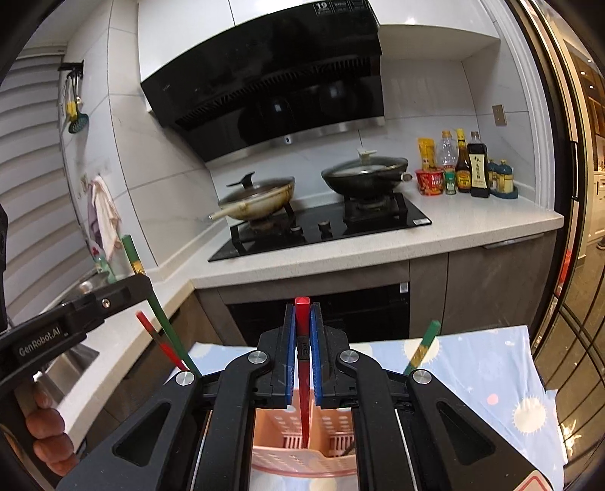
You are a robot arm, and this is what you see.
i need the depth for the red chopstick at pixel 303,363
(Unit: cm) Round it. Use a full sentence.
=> The photo places the red chopstick at pixel 303,363 at a depth of 12cm.
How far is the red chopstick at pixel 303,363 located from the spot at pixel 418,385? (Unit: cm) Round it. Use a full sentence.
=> The Euclidean distance from the red chopstick at pixel 303,363 to the spot at pixel 418,385 measures 7cm.
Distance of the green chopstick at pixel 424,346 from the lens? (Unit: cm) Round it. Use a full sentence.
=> The distance from the camera to the green chopstick at pixel 424,346 comes out to 15cm.
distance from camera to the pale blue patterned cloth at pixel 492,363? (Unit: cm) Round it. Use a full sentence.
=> The distance between the lens and the pale blue patterned cloth at pixel 492,363 is 25cm.
